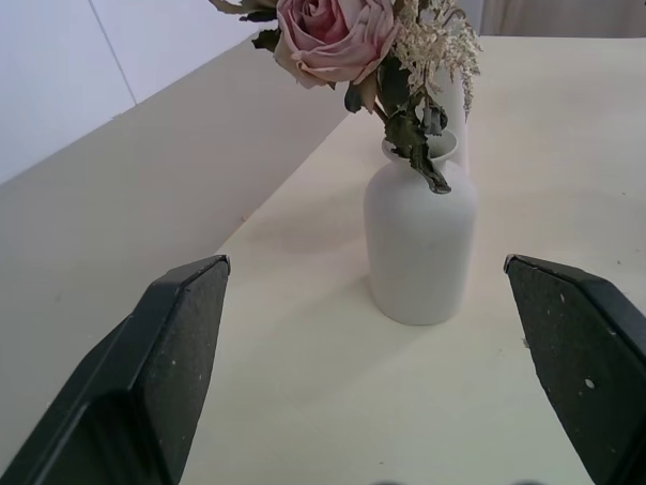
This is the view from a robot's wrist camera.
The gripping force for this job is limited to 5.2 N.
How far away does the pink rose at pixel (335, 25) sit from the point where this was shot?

roughly 0.171 metres

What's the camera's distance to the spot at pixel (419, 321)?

roughly 0.317 metres

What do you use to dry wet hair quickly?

A hair dryer

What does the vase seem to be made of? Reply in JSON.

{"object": "vase", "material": "ceramic"}

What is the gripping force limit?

The gripping force is limited to 5.2 N.

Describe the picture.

Two dark gripper fingers frame a white vase holding flowers and dark leaves on a pale surface.

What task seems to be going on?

The gripper seems to be approaching the vase to grasp it.

